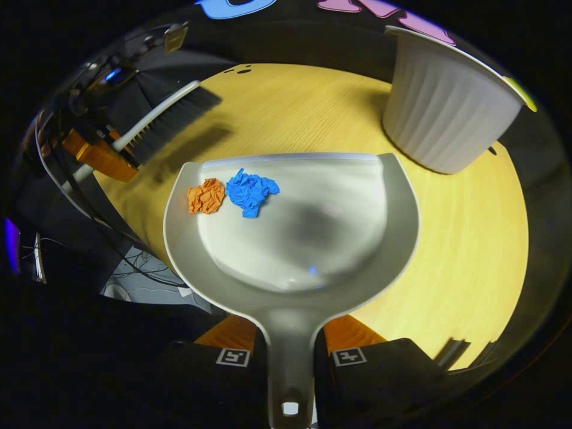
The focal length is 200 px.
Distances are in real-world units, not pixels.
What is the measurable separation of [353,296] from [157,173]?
30.3cm

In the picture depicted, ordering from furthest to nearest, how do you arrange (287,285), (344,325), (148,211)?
1. (148,211)
2. (287,285)
3. (344,325)

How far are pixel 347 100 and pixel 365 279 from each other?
0.32 meters

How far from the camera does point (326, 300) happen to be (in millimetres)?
119

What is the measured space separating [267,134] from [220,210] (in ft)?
0.46

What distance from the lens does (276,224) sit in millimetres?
165

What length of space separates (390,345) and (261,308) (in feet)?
0.28

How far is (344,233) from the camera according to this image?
155 mm

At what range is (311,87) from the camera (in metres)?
0.30

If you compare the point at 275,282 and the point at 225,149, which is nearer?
the point at 275,282

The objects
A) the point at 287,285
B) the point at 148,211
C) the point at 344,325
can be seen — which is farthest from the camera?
the point at 148,211

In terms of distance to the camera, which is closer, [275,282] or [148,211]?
[275,282]

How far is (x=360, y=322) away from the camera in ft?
0.31

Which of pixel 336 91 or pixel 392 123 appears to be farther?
pixel 336 91

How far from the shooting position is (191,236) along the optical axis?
0.15 meters

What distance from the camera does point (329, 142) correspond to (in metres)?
0.22

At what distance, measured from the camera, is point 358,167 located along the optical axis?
168 millimetres

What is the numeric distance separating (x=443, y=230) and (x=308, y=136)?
0.682ft

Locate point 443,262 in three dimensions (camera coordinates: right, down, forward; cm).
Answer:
(15.8, 5.3, 13.7)

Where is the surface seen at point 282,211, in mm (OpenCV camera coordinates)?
(-3, -3, 168)

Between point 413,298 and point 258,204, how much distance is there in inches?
6.87

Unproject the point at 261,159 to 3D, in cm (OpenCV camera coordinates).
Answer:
(-2.3, -5.9, 17.3)

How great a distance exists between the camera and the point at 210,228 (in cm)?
16.8
